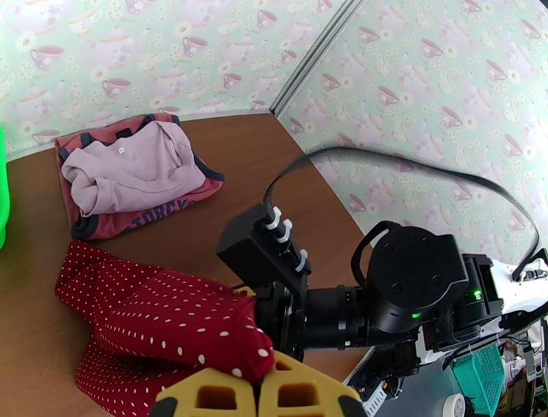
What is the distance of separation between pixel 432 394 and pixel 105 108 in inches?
44.05

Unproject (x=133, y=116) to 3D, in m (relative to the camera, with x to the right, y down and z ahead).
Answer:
(-0.299, -0.233, 0.595)

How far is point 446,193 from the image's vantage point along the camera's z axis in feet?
2.158

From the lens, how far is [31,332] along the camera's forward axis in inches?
11.34

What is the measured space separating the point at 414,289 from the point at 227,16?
609 mm

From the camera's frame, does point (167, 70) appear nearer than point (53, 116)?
No

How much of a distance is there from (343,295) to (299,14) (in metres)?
0.692

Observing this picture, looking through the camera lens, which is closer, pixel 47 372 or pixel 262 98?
pixel 47 372

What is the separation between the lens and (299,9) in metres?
0.583

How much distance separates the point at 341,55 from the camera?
2.394 feet

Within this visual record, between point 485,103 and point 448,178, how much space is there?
23.9cm

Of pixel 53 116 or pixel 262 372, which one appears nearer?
pixel 262 372

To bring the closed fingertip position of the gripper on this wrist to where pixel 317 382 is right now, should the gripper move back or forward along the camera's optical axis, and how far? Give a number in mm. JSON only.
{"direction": "back", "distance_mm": 23}

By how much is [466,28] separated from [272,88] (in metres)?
0.635

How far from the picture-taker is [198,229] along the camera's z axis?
21.05 inches

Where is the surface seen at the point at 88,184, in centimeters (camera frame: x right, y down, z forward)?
(-28.7, -5.4, 41.3)

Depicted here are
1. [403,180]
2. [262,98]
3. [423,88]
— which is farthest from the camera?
[262,98]

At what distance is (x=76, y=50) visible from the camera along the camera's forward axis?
0.355 metres

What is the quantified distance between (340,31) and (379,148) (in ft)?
1.230

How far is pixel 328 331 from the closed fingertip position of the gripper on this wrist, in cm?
15.0

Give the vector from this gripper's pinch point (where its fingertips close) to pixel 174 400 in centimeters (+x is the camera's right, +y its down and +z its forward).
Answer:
(-2.4, -0.3, -3.2)

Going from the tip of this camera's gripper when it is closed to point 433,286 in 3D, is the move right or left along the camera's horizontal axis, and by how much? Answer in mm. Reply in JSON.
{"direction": "right", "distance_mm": 111}

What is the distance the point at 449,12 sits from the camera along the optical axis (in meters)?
0.463

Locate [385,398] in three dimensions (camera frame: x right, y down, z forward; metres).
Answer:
(0.288, 0.422, 0.517)

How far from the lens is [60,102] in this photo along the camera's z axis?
42.0 cm

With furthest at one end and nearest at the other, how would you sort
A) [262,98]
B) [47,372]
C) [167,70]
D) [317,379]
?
1. [262,98]
2. [167,70]
3. [47,372]
4. [317,379]

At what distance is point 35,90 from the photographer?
35.3 centimetres
